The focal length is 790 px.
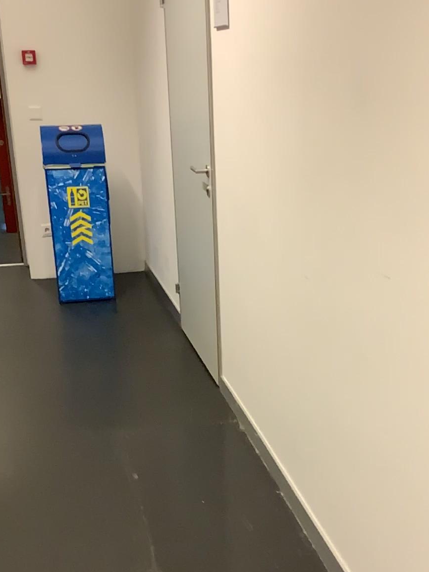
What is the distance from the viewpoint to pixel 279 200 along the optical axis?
253cm

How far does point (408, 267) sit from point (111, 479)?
5.44 feet

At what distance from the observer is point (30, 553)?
2.46 meters

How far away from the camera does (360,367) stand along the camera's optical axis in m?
1.97

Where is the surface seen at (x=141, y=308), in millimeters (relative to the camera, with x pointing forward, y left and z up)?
(4926, 453, -140)

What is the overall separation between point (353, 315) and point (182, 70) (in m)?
2.19

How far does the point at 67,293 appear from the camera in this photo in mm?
4968

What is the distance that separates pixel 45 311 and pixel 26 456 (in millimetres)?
1953

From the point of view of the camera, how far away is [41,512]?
269cm

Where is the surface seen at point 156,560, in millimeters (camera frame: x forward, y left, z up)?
(2406, 181, -853)

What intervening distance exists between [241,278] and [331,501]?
1.05m

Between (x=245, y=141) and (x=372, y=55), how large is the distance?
1111mm

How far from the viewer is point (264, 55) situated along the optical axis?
254cm

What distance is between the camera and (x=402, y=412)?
5.75ft

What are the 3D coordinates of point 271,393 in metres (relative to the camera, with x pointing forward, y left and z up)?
(2.81, -0.21, -0.39)

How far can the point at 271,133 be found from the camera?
2.54 m

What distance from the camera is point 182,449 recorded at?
10.3 ft
